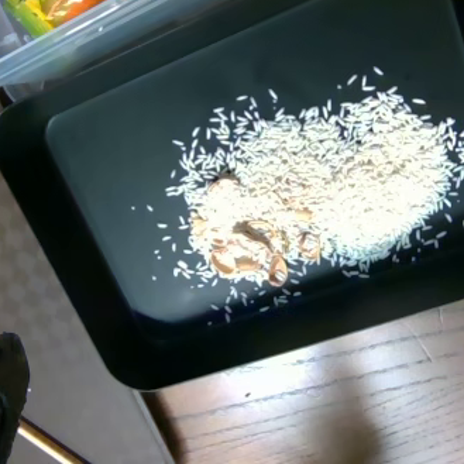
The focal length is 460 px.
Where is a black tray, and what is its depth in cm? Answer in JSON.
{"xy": [409, 14], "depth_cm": 24.4}
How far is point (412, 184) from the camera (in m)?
0.268
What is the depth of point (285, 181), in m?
0.272
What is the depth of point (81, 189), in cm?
29.1
